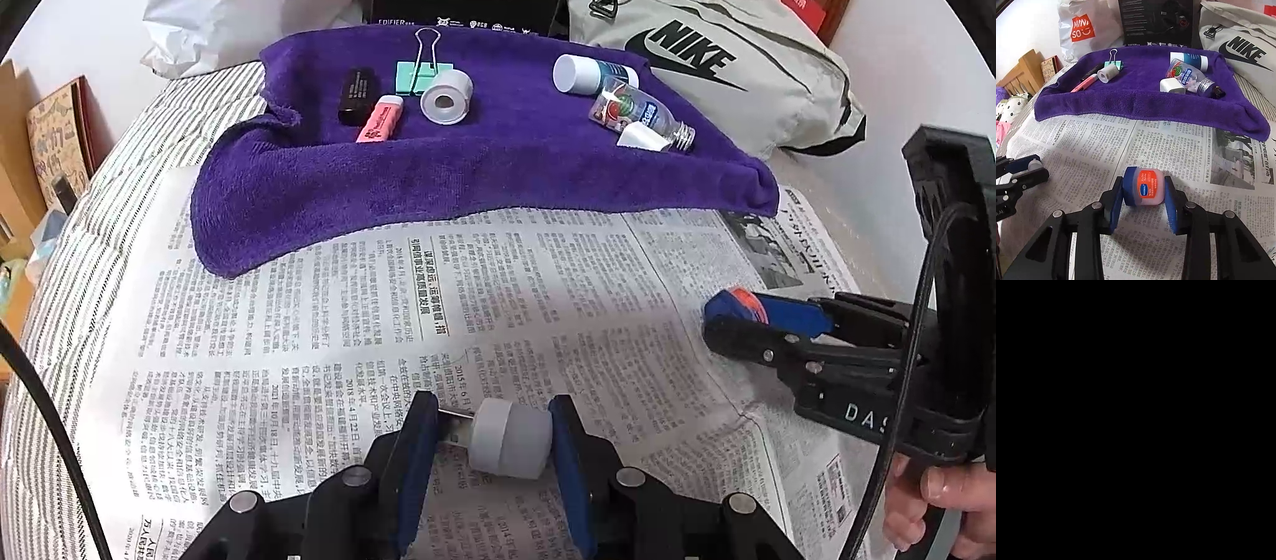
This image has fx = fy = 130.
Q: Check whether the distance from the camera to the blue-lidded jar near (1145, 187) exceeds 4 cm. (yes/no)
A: Yes
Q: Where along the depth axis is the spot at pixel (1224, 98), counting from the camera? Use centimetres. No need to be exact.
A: 17
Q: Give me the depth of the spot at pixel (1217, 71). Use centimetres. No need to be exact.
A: 20
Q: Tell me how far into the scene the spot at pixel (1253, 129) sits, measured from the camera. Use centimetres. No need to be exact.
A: 12
